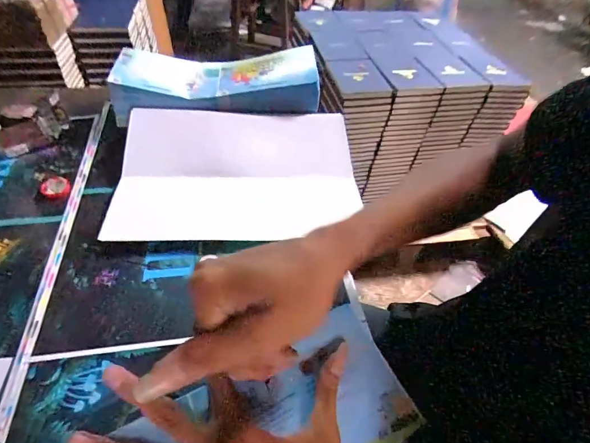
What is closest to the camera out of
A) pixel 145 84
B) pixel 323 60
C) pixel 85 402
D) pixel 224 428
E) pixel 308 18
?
pixel 224 428

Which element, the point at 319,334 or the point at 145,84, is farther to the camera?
the point at 145,84

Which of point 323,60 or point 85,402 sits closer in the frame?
point 85,402

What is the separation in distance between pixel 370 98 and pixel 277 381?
0.929 m

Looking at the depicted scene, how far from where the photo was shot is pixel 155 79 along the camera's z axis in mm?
535

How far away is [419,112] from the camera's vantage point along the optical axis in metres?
1.112

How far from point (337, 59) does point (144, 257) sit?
3.441 ft

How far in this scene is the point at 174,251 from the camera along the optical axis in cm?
39.9

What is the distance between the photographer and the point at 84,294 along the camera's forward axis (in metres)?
0.364

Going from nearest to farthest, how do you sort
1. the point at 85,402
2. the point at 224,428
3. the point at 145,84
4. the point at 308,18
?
the point at 224,428 < the point at 85,402 < the point at 145,84 < the point at 308,18

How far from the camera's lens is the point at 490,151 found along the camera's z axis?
1.276 m

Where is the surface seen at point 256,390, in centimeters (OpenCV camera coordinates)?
(-3.0, 13.1, 27.6)

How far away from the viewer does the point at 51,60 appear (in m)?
1.241

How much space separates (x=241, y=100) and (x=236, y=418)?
1.413 feet

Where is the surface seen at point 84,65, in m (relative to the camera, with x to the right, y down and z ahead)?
(-0.838, -0.619, 1.404)

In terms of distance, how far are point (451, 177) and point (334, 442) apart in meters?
1.230

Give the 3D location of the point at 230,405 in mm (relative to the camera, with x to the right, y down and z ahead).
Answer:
(-48, 138, 267)

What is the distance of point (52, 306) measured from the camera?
35.3cm

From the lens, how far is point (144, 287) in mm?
376

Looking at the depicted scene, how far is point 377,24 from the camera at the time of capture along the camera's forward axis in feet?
4.458

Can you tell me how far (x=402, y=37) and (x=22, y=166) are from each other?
1.284 m

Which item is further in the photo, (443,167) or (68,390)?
(443,167)

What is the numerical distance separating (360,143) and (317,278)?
907mm
